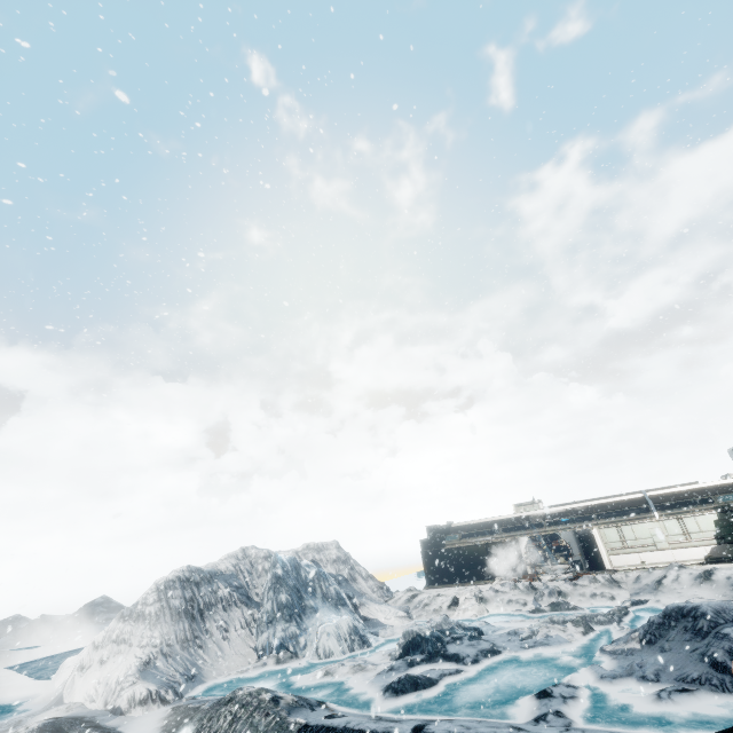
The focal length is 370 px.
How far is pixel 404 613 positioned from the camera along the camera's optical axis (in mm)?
24641

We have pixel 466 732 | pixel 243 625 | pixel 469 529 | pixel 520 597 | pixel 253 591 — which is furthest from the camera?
pixel 469 529

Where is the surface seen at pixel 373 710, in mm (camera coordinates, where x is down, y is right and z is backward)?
(11379, 246, -12117)

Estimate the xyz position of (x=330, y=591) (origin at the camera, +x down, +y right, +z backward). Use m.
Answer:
(15.42, -2.47, -25.11)

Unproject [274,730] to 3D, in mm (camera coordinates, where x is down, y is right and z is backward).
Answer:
(10883, -2759, -10969)

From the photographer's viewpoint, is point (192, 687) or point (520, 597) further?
point (520, 597)

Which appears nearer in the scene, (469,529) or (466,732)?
(466,732)

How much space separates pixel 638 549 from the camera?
983 inches

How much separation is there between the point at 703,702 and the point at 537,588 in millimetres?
16883

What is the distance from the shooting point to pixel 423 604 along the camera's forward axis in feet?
84.3

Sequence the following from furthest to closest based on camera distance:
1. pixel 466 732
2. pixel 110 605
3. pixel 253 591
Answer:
pixel 110 605
pixel 253 591
pixel 466 732

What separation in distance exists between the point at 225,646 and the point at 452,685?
13.6 meters

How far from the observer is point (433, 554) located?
32.2 metres

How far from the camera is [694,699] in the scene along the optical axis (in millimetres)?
9742

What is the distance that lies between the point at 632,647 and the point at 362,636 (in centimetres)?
1250

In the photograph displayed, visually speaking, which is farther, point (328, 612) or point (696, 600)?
point (328, 612)

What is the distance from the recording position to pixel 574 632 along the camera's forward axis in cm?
1619

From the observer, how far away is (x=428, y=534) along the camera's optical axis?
35281 millimetres

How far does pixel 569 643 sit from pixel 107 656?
21.3 meters

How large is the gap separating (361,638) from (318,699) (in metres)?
6.01

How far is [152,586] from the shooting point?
819 inches

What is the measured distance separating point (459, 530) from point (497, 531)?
5.14 meters

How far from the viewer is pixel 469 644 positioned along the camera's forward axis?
16.1 metres
